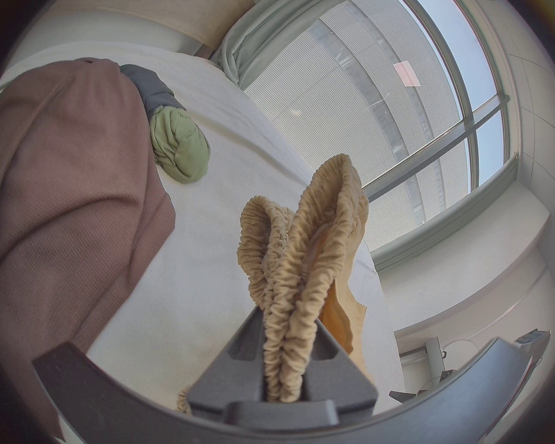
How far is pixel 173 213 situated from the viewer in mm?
158

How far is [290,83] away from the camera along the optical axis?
85.4cm

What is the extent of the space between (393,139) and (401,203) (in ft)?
2.010

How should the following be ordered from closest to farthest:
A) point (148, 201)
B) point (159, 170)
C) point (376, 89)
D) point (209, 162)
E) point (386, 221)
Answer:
point (148, 201) < point (159, 170) < point (209, 162) < point (376, 89) < point (386, 221)

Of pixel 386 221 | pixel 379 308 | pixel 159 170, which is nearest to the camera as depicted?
pixel 159 170

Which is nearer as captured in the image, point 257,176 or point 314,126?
point 257,176

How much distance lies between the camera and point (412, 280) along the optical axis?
54.21 inches

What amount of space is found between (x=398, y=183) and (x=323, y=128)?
80.8cm

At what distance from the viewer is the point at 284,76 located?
32.45 inches

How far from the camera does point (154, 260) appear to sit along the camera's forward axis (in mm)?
126

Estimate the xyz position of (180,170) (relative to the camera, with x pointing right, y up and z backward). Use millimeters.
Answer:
(-132, 70, -186)

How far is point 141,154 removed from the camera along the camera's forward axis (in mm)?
127

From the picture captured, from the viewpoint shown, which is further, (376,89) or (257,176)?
(376,89)

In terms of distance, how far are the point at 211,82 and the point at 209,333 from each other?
2.580ft

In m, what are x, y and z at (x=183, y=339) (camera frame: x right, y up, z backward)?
(-0.087, -0.109, -0.108)

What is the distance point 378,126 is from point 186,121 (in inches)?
53.66

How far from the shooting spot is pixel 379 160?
1.150m

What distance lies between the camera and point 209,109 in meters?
0.340

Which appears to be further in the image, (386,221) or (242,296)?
(386,221)

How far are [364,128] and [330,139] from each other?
0.291m

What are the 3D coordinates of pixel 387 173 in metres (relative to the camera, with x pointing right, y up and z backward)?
(1.003, 0.441, -1.195)

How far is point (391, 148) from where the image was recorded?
1.063m

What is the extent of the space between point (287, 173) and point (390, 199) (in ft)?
4.128
